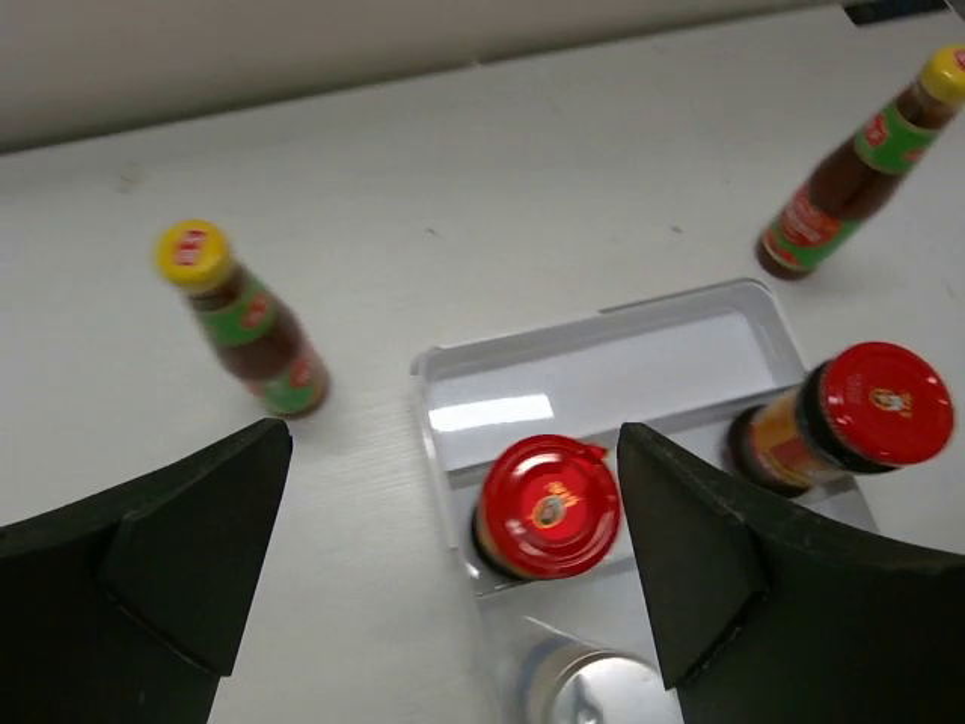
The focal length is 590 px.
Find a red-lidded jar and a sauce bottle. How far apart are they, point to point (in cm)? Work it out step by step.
Red-lidded jar: pixel (548, 512), depth ≈ 26.9 cm
Sauce bottle: pixel (866, 169), depth ≈ 37.5 cm
Gap in the image plane ≈ 29.1 cm
Depth gap = 37.5 - 26.9 = 10.6 cm
Total distance = sqrt(gap in the image plane^2 + depth gap^2) = sqrt(29.1^2 + 10.6^2) = 31.0 cm
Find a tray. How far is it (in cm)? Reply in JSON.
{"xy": [674, 362], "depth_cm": 44.6}
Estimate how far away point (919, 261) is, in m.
0.49
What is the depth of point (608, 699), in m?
0.23
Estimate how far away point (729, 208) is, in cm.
50.7
